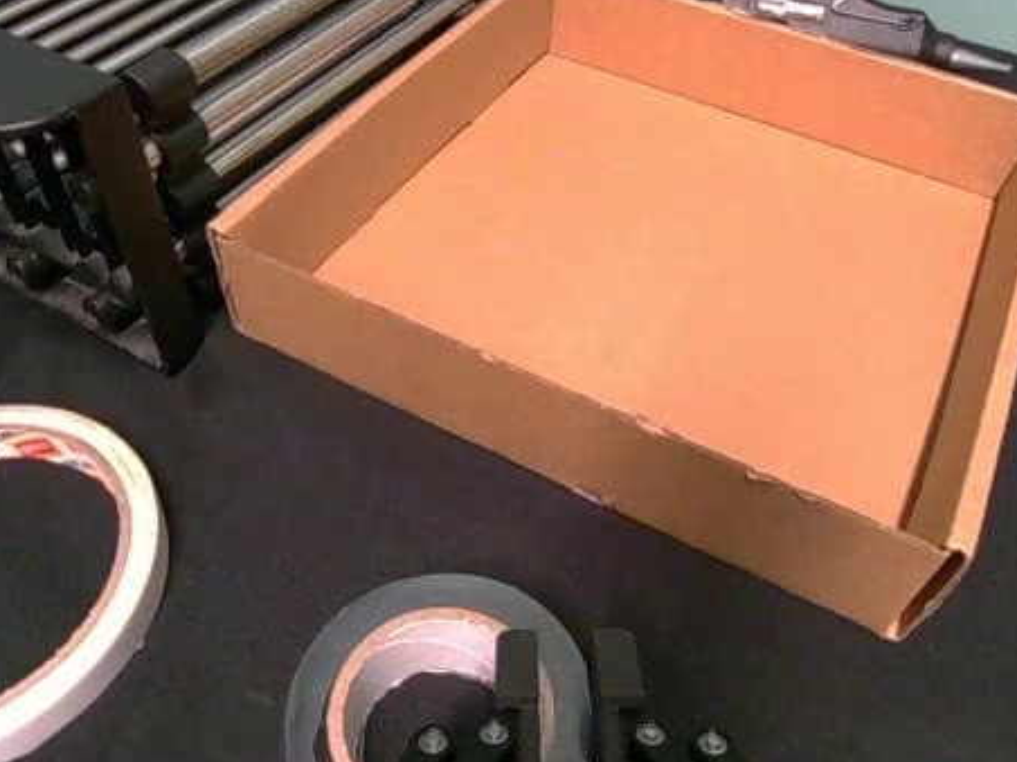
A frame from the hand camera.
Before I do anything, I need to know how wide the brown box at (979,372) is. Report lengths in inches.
8.0 inches
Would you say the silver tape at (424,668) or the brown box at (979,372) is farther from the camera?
The brown box
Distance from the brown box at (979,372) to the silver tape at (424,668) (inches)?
6.3 inches
